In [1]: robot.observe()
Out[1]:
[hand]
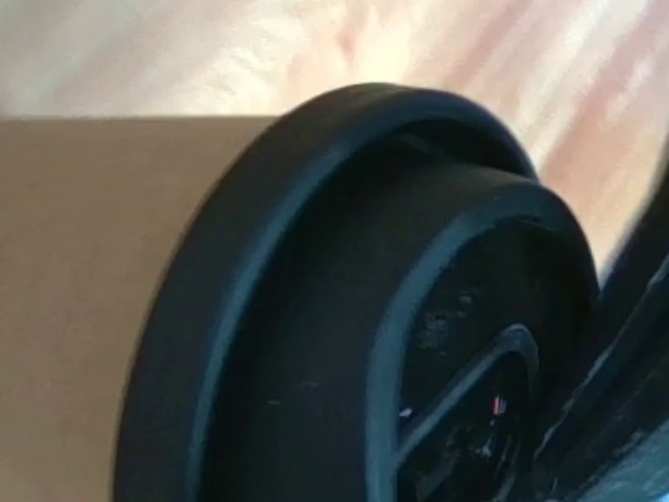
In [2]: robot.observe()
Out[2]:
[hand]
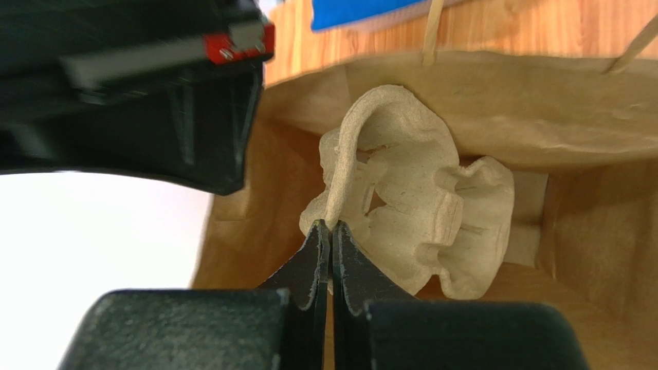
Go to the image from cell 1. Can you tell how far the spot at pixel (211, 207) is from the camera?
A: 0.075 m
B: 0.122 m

B

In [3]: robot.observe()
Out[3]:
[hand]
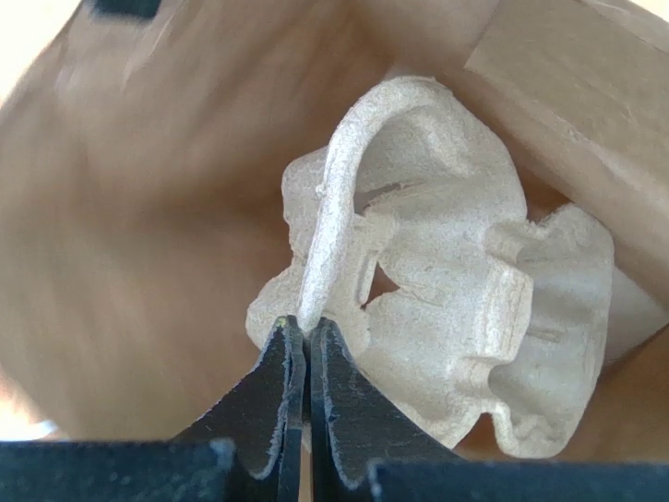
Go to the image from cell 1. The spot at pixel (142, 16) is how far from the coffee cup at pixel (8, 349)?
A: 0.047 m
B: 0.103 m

B

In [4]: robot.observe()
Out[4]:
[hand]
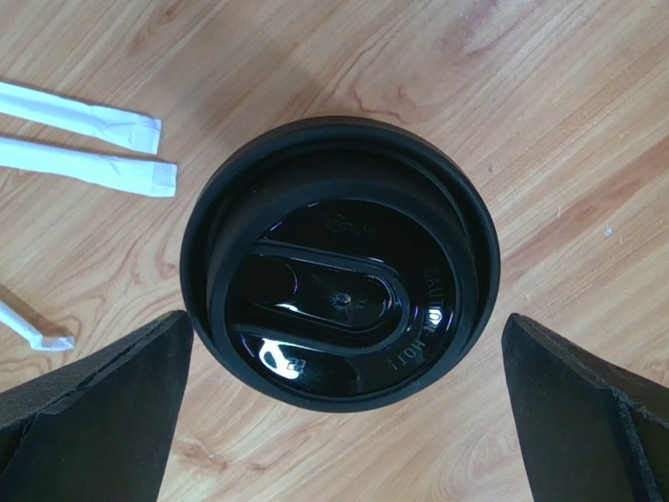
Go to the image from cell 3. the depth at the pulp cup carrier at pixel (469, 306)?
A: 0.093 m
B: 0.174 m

B

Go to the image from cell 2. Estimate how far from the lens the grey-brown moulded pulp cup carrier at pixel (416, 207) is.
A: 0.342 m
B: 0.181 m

B

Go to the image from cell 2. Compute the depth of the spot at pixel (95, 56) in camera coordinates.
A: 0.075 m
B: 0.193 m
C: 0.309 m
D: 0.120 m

A

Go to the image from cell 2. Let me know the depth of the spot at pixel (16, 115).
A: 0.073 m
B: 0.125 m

A

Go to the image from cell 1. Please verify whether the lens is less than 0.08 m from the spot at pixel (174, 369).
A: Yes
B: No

B

